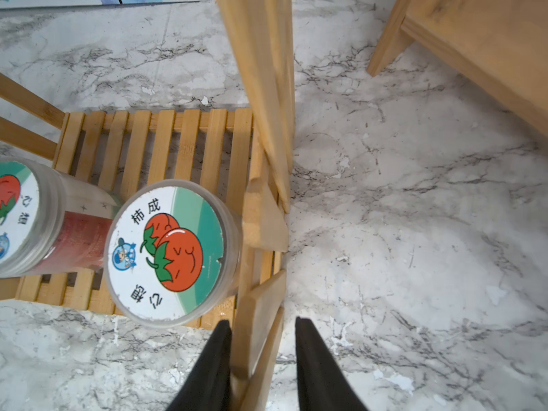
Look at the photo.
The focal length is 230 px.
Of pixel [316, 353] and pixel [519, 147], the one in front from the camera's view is pixel [316, 353].
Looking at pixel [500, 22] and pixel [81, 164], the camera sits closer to pixel [500, 22].
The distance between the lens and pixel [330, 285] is 226 millimeters.
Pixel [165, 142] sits 253 millimeters from the camera.
